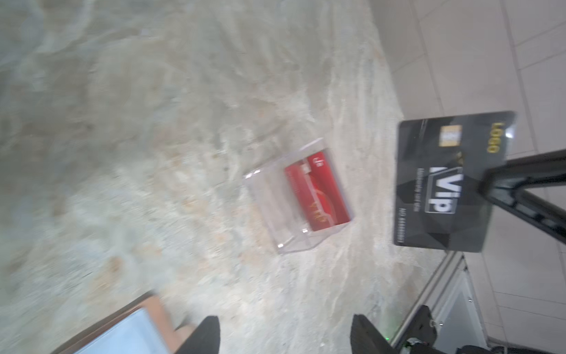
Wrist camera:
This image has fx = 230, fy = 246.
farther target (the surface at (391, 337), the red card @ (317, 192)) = surface at (391, 337)
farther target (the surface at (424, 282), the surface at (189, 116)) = surface at (424, 282)
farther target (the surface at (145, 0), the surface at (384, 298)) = surface at (384, 298)
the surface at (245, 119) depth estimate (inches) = 11.5
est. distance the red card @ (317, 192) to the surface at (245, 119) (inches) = 4.9
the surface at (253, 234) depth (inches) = 10.8
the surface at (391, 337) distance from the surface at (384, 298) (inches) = 2.7
